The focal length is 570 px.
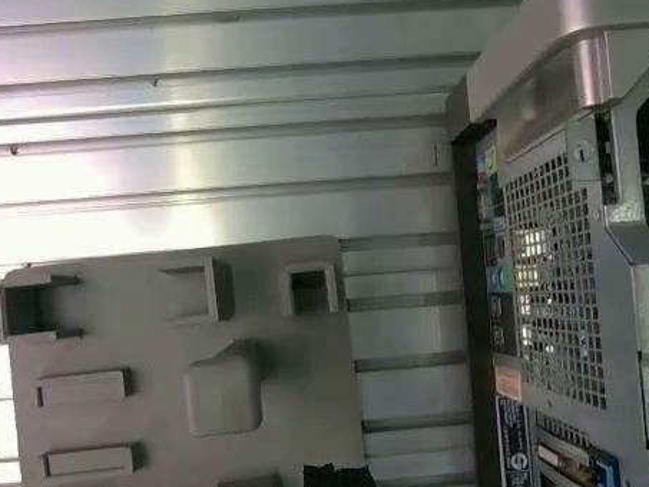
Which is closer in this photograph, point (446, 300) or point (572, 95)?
point (572, 95)

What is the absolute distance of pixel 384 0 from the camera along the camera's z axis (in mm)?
390

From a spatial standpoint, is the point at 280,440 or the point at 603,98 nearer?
the point at 603,98

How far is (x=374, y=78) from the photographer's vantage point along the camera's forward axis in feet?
1.265

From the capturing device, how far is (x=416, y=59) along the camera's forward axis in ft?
1.273

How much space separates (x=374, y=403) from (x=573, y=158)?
0.201 meters

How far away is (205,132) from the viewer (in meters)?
0.376

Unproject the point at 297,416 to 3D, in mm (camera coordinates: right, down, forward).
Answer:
(-17, 110, 355)

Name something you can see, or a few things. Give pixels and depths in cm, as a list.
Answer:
- grey fixture plate (119,331): 35.2 cm
- red-orange sticker (509,383): 33.1 cm

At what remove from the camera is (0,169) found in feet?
1.198

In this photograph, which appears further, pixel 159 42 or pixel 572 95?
pixel 159 42

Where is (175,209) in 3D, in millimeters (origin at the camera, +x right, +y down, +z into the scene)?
(-97, -22, 369)

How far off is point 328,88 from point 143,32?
12.9 centimetres

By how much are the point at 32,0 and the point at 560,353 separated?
38.8 cm

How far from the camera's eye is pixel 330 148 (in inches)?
14.92

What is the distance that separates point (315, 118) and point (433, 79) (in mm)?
83

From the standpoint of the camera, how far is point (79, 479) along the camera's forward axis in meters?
0.333

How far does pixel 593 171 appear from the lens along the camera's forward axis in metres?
0.229
